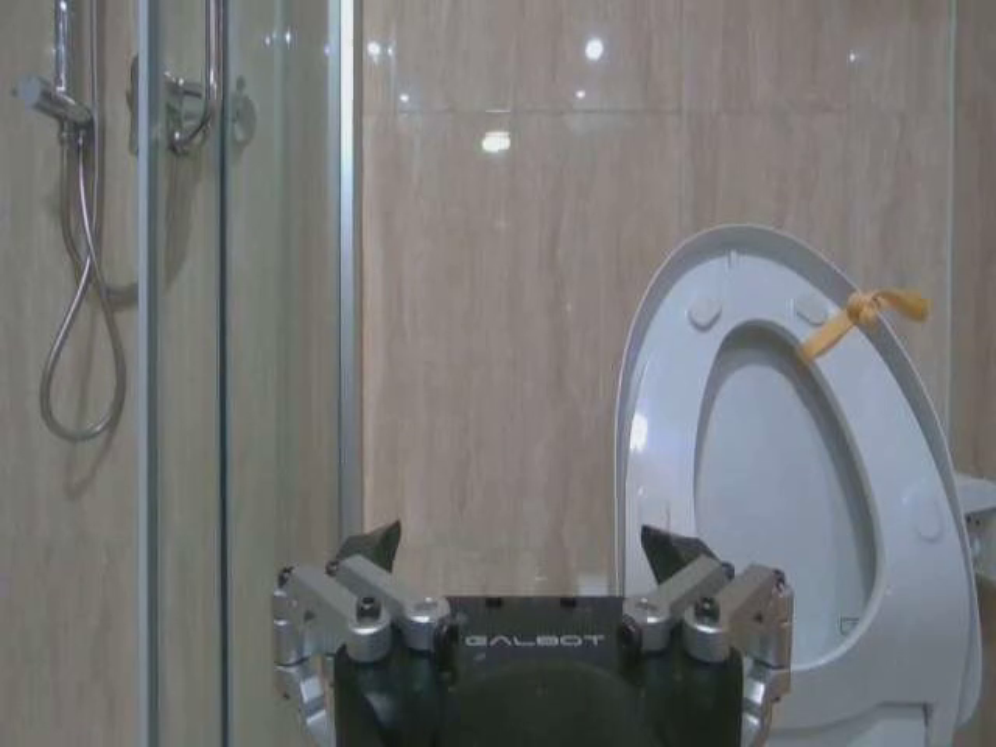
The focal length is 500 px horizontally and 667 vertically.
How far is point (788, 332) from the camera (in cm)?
61.8
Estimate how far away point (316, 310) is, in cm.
79.9
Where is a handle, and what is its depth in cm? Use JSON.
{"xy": [184, 140], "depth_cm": 49.2}
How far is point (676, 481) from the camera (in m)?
0.575
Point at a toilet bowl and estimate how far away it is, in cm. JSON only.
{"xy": [803, 467], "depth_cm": 62.5}
